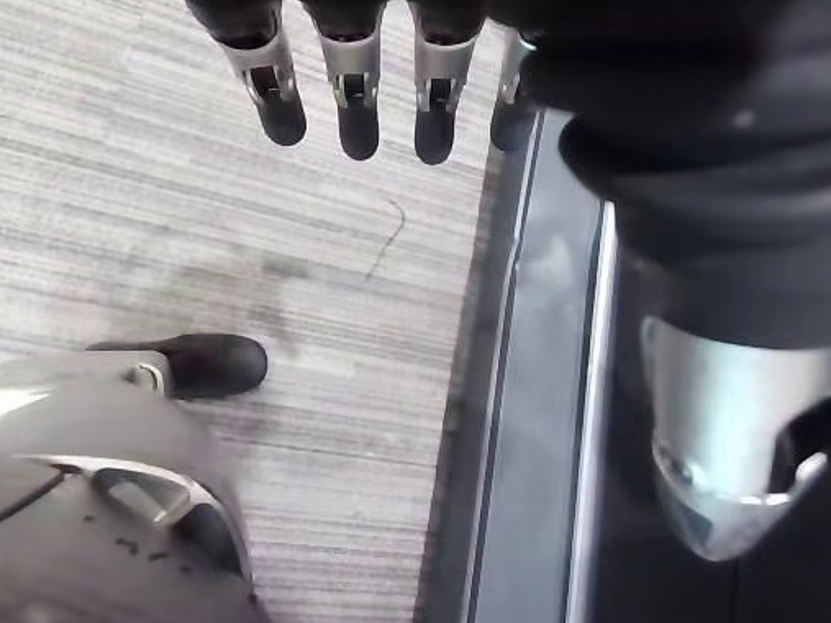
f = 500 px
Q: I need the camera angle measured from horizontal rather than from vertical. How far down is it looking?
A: 73 deg
